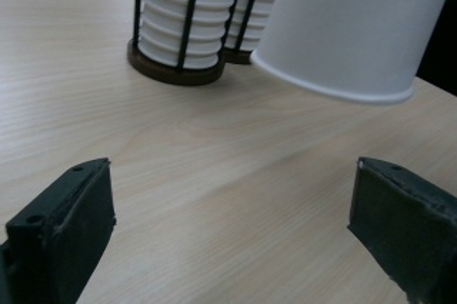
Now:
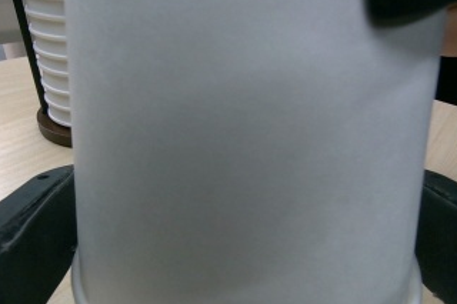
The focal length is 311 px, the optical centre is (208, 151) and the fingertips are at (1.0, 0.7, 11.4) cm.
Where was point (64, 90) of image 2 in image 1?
[169, 29]
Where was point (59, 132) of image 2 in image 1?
[150, 65]
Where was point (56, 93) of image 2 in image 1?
[157, 30]
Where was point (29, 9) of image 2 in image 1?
out of view
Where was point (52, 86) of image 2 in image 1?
[155, 23]
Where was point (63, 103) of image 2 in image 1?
[163, 40]
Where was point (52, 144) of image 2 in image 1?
[140, 74]
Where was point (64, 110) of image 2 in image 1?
[162, 48]
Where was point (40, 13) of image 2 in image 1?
out of view
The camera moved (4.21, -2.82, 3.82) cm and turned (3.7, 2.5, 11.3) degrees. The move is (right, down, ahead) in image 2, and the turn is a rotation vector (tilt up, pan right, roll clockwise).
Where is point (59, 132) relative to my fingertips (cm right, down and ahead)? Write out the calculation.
In image 1: (150, 65)
Lens distortion: small
With the camera's turn undone = (150, 65) rotated by (-3.7, -2.5, -11.3) degrees = (123, 100)
Parallax in x = 123 − 59 = 64 px
Pixels from centre = 123 − 208 = -85 px
Depth = (focal length × move right − pixels from centre × move ahead) ÷ parallax = (311 × 4.21 − (-85) × 3.82) ÷ 64 = (1309.31 − (-324.7)) ÷ 64 = 1634.01 ÷ 64 = 25.5 cm
Right of the camera ≈ -12.4 cm
Down from the camera ≈ -1.7 cm
From the fingertips = (right, down, depth) − fingertips = (-12.4, -1.7, 25.5) − (1.0, 0.7, 11.4) = (-13.4, -2.4, 14.1) cm
Between the fingers? no
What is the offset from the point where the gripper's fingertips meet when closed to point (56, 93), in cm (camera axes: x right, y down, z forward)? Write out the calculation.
In image 1: (157, 30)
Lens distortion: small
With the camera's turn undone = (157, 30) rotated by (-3.7, -2.5, -11.3) degrees = (124, 65)
Parallax in x = 124 − 56 = 68 px
Pixels from centre = 124 − 208 = -84 px
Depth = (focal length × move right − pixels from centre × move ahead) ÷ parallax = (311 × 4.21 − (-84) × 3.82) ÷ 68 = (1309.31 − (-320.88)) ÷ 68 = 1630.19 ÷ 68 = 24.0 cm
Right of the camera = (x − centre x) × depth ÷ focal length = (56 − 208) × 24.0 ÷ 311 = -11.7 cm
Down from the camera = (y − centre y) × depth ÷ focal length = (93 − 151) × 24.0 ÷ 311 = -4.5 cm
From the fingertips = (right, down, depth) − fingertips = (-11.7, -4.5, 24.0) − (1.0, 0.7, 11.4) = (-12.7, -5.2, 12.6) cm
Between the fingers? no
